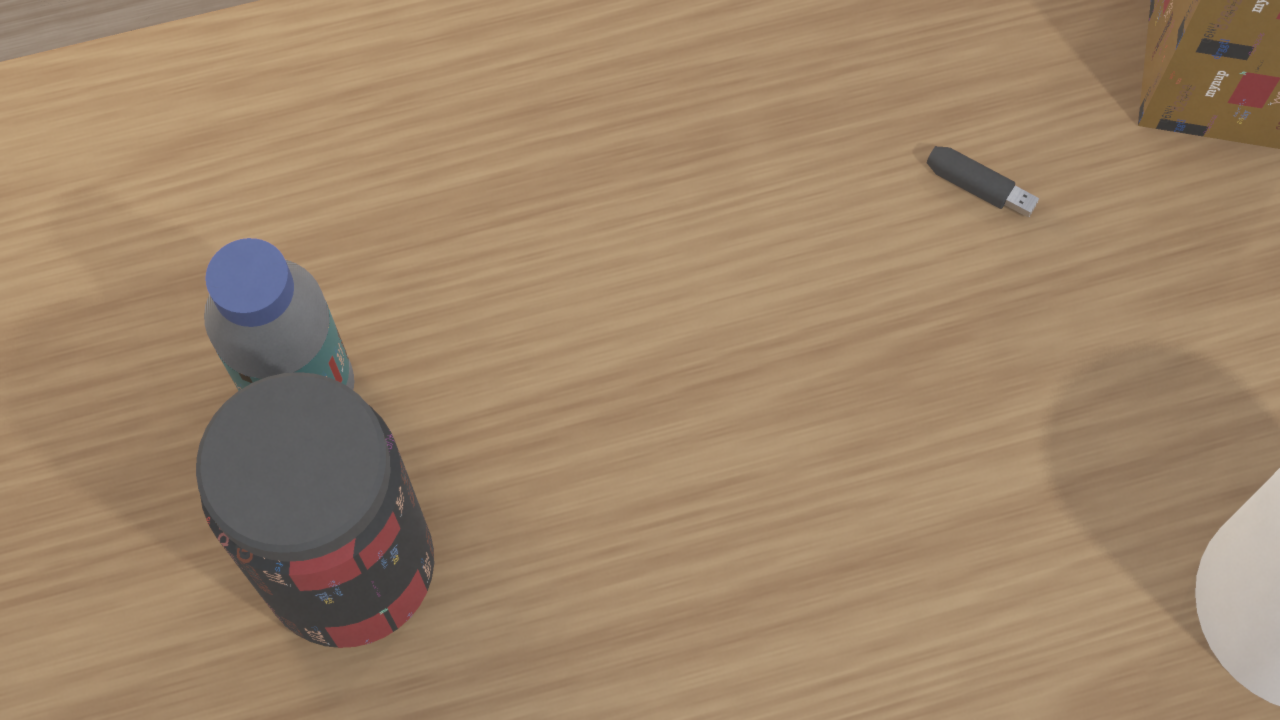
The depth at the jar seen at column 316, row 508 is 24.4 inches.
Measured from the camera, the bottle seen at column 270, row 316 is 26.8 inches away.
The distance from the camera to pixel column 871, row 583 is 29.4 inches.
In this image, the depth of pixel column 1247, row 60 is roughly 30.0 inches.
The camera's distance to pixel column 807, row 320 comes out to 31.1 inches.
The image puts the plug seen at column 980, row 180 at a depth of 31.5 inches.
Pixel column 974, row 177 lies at roughly 31.6 inches from the camera.
Looking through the camera, pixel column 363, row 583 is about 26.1 inches away.
